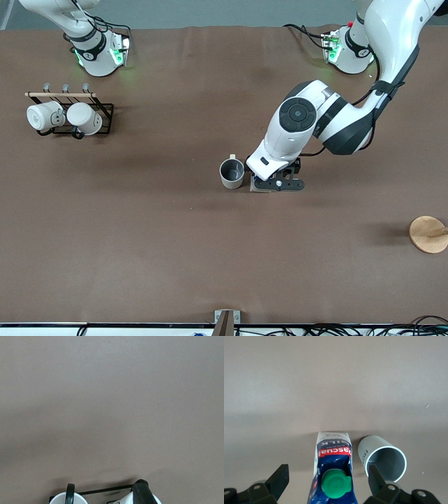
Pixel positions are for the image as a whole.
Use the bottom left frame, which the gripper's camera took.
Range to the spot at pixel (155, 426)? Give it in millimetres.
approx. 659 mm
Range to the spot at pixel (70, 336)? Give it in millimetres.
approx. 587 mm
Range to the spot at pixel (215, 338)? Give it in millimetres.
approx. 631 mm
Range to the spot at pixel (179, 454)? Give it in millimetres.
approx. 681 mm
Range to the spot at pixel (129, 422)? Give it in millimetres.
approx. 649 mm
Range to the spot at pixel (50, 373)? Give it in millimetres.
approx. 599 mm
